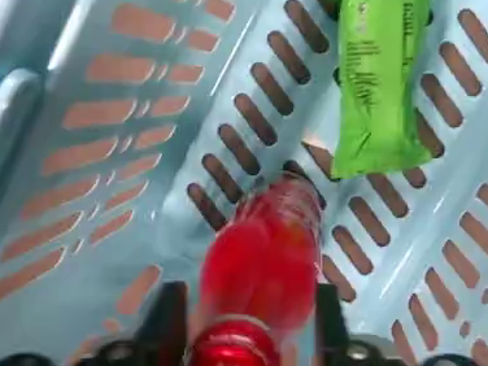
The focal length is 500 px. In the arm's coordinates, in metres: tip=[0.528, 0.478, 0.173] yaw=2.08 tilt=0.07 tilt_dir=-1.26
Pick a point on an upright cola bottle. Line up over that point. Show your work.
Upright cola bottle: at (252, 275)
Going straight down, the gripper lands at: (252, 305)
Error right in the image ~ -0.001 m
Error up in the image ~ 0.005 m
Image right, in the arm's axes = (cos(yaw), sin(yaw)) = (cos(2.08), sin(2.08)) = (-0.487, 0.873)
Image up, in the arm's axes = (-sin(yaw), cos(yaw)) = (-0.873, -0.487)
Move = error right * image right + error up * image up = -0.001 * (-0.487, 0.873) + 0.005 * (-0.873, -0.487) = (-0.004, -0.003) m
New position = tip + move = (0.528, 0.478) + (-0.004, -0.003) = (0.524, 0.475) m
Length of the move = sqrt((-0.004)**2 + (-0.003)**2) = 0.005 m
Lined up before the move (within 0.02 m)? 0.005 < 0.02, so yes
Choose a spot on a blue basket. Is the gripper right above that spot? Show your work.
Blue basket: at (0, 155)
Going straight down, the gripper lands at: (252, 305)
Error right in the image ~ -0.076 m
Error up in the image ~ 0.047 m
Image right, in the arm's axes = (cos(yaw), sin(yaw)) = (cos(2.08), sin(2.08)) = (-0.487, 0.873)
Image up, in the arm's axes = (-sin(yaw), cos(yaw)) = (-0.873, -0.487)
Move = error right * image right + error up * image up = -0.076 * (-0.487, 0.873) + 0.047 * (-0.873, -0.487) = (-0.004, -0.089) m
New position = tip + move = (0.528, 0.478) + (-0.004, -0.089) = (0.524, 0.389) m
Length of the move = sqrt((-0.004)**2 + (-0.089)**2) = 0.089 m
Lined up (within 0.02 m)? 0.089 >= 0.02, so no
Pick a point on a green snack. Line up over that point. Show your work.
Green snack: at (379, 82)
Going straight down, the gripper lands at: (252, 305)
Error right in the image ~ 0.052 m
Error up in the image ~ 0.067 m
Image right, in the arm's axes = (cos(yaw), sin(yaw)) = (cos(2.08), sin(2.08)) = (-0.487, 0.873)
Image up, in the arm's axes = (-sin(yaw), cos(yaw)) = (-0.873, -0.487)
Move = error right * image right + error up * image up = 0.052 * (-0.487, 0.873) + 0.067 * (-0.873, -0.487) = (-0.084, 0.013) m
New position = tip + move = (0.528, 0.478) + (-0.084, 0.013) = (0.444, 0.491) m
Length of the move = sqrt((-0.084)**2 + 0.013**2) = 0.085 m
Lined up before the move (within 0.02 m)? 0.085 >= 0.02, so no
